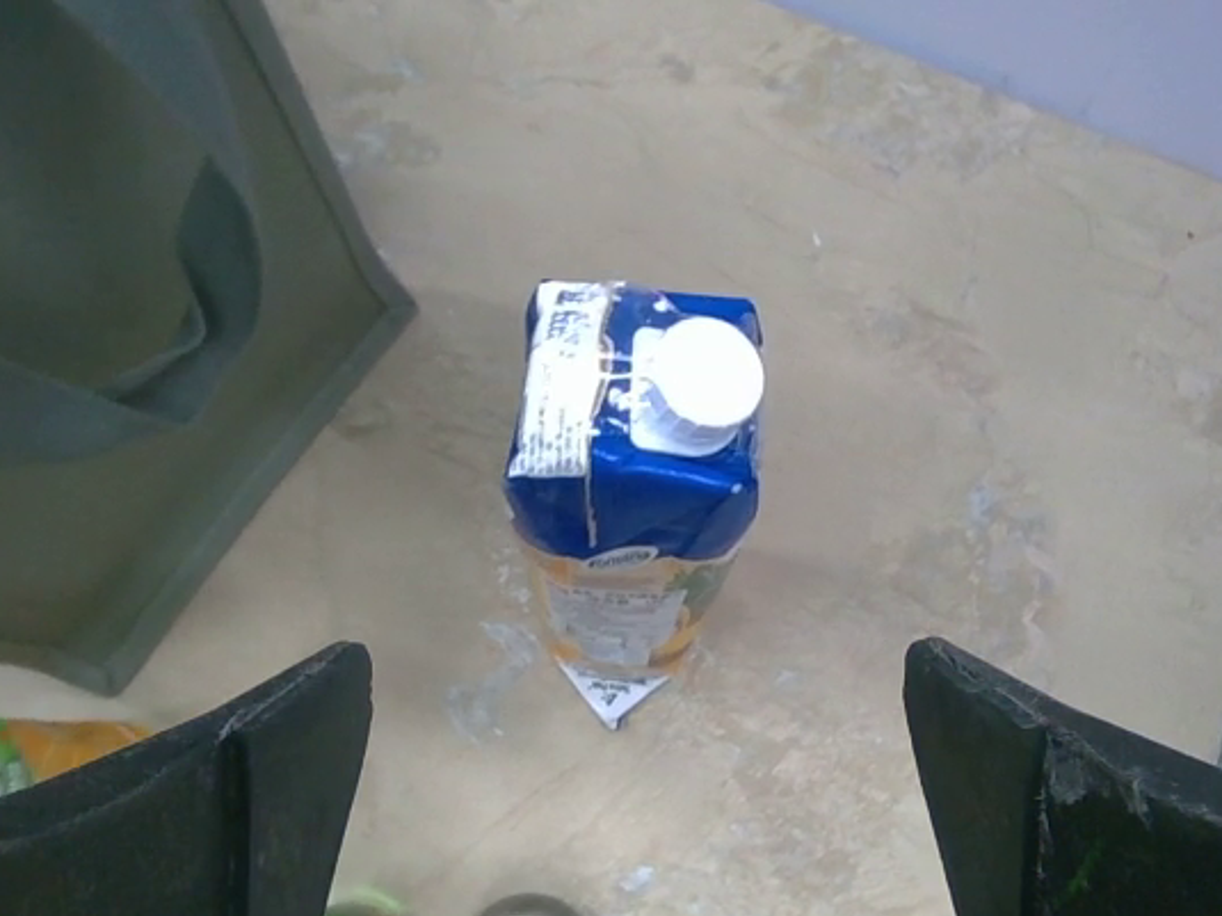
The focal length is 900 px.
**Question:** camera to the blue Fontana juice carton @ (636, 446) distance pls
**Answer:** 22 cm.

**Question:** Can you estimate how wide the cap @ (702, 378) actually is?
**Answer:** 3 cm.

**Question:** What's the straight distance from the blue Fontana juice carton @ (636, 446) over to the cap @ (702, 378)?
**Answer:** 2 cm.

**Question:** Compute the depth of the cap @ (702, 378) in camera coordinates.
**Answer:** 22 cm.

